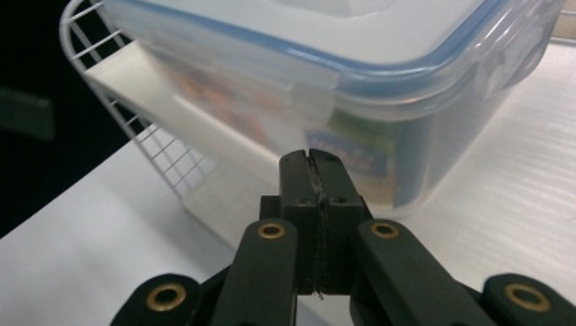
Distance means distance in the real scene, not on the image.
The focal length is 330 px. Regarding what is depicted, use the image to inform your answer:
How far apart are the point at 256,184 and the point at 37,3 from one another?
37.53 inches

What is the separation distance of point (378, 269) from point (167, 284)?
38 mm

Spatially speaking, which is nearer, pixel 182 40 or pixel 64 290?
pixel 182 40

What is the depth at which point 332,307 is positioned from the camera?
289 mm

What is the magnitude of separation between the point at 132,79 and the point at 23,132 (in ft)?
0.25

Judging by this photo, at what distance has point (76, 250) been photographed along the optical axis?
409 mm

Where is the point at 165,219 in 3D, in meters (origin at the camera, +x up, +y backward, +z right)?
(-0.070, -0.411, -0.154)

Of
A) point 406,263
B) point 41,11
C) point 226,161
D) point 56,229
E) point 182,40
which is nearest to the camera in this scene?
point 406,263

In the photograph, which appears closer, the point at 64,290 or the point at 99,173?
the point at 64,290

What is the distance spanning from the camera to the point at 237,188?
15.80 inches

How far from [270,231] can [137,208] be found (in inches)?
16.30

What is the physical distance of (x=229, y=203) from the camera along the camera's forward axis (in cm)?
38.7

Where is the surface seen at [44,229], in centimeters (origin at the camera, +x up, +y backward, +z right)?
(-9.2, -44.5, -33.7)

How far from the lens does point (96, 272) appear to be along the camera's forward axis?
38.3 centimetres

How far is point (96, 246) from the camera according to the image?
40.8 cm

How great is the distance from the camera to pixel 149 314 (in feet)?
0.17

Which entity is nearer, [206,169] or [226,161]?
[226,161]

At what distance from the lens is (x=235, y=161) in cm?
16.6

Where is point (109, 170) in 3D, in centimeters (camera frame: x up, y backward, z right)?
(-1.2, -49.9, -27.4)

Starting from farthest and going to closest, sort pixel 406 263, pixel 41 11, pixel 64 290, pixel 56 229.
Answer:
pixel 41 11
pixel 56 229
pixel 64 290
pixel 406 263

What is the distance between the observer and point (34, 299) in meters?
0.37

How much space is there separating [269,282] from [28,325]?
439 mm

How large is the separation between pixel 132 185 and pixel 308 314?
310mm
